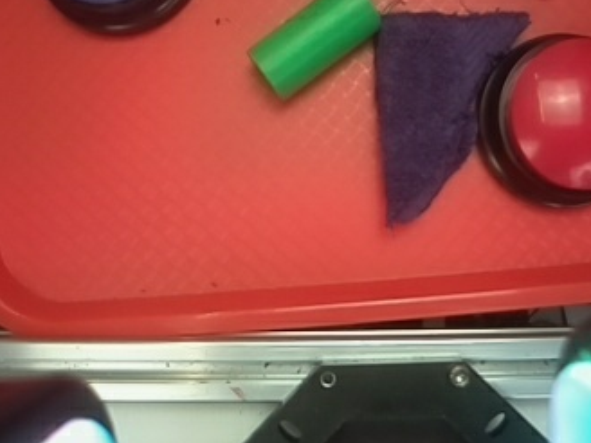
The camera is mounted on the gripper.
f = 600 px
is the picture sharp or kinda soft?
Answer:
a bit soft and grainy
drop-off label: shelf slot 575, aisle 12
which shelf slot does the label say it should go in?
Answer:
it should go in shelf slot 575.
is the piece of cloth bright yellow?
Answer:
no, it's dark purple
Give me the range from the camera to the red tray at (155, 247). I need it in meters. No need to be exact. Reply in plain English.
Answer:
The camera sees the red tray at (155, 247) at a depth of 0.30 m.
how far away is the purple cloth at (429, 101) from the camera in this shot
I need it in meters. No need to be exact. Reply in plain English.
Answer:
In this image, the depth of the purple cloth at (429, 101) is roughly 0.28 m.
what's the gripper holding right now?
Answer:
it doesn't look like it's holding anything.
